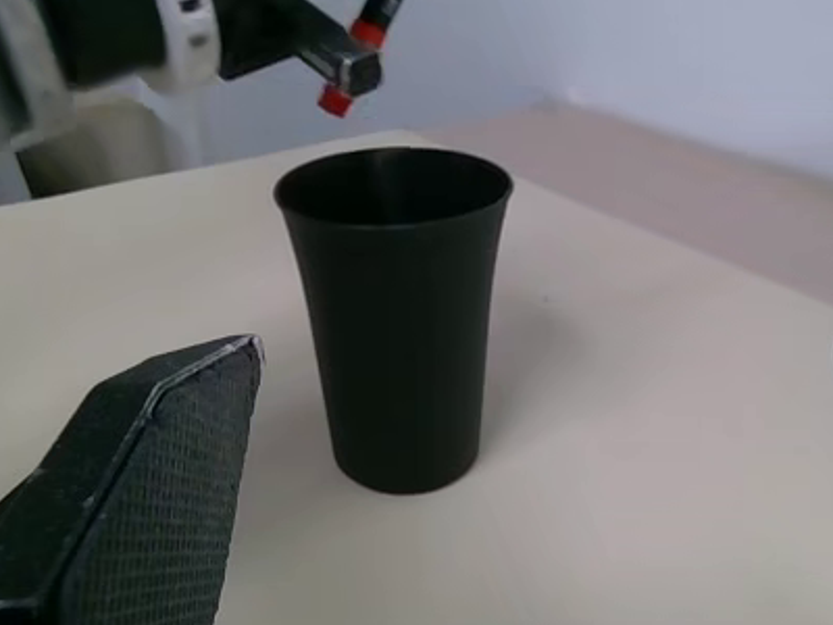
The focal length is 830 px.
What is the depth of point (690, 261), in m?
0.489
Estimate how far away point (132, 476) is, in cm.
6.7
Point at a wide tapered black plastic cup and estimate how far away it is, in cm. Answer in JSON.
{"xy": [409, 344], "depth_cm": 27.5}
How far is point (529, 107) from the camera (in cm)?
82.0
